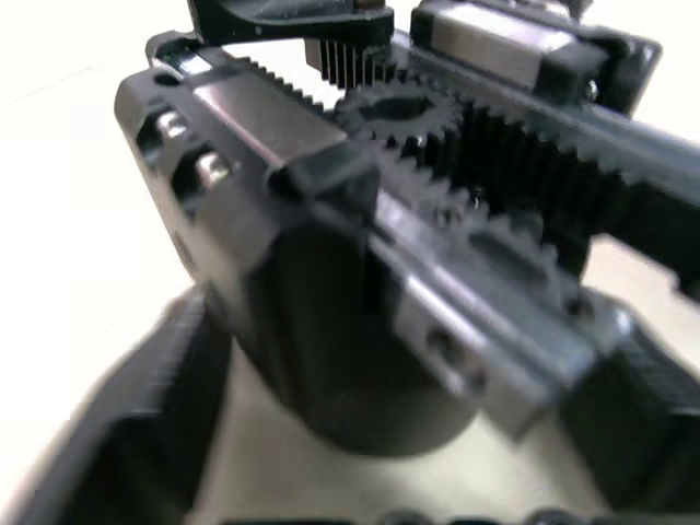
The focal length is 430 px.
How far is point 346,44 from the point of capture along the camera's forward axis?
0.252 feet

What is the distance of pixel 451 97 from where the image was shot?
0.065 meters

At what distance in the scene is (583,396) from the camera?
0.230 feet

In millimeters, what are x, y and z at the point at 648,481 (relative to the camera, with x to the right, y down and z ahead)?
(45, 33, 64)

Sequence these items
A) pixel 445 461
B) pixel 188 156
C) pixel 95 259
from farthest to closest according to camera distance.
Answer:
1. pixel 95 259
2. pixel 445 461
3. pixel 188 156

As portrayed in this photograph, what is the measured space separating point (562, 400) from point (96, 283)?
4.41 inches

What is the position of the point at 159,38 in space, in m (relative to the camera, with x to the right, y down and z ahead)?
(-0.034, -0.040, 0.077)

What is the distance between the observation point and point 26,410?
0.290 ft

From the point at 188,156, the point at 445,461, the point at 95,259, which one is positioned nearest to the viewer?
the point at 188,156

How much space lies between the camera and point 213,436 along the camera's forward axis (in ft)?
0.243

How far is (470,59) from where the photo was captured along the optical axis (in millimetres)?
68

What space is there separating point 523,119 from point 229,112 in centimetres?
4.1

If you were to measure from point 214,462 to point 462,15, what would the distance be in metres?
0.089

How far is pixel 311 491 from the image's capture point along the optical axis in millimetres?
79

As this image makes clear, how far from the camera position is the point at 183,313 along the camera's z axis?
0.077 metres

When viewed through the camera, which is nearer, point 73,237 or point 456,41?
point 456,41

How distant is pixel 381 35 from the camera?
7.6 centimetres

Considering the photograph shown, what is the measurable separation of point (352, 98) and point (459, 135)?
0.68 inches

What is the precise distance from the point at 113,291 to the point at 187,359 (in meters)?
0.057

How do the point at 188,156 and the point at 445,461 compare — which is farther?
the point at 445,461

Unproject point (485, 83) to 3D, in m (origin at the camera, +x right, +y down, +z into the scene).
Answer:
(0.021, -0.027, 0.066)

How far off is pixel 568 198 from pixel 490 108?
17 mm

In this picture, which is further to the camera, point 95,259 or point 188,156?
point 95,259
